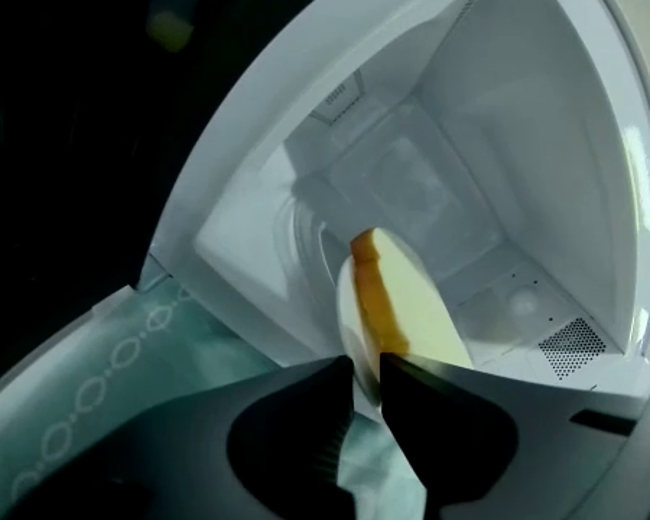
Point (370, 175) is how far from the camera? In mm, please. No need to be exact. 303 millimeters.
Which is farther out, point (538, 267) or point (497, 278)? Point (497, 278).
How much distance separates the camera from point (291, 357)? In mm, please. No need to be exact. 128 millimeters.
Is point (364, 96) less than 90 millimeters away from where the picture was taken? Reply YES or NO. NO.
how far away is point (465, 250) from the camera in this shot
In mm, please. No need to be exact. 320 millimeters.
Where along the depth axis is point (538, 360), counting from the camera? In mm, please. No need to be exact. 148 millimeters.
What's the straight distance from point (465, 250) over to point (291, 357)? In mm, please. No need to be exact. 329 millimeters.
